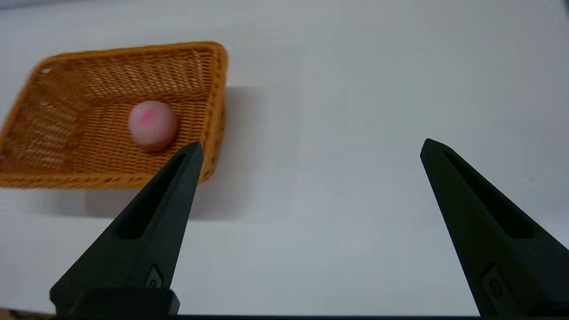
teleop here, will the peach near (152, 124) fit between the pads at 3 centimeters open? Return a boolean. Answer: False
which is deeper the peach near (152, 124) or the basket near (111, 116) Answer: The basket lies farther out.
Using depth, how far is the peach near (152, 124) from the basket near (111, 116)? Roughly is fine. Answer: Looks like 13 centimeters.
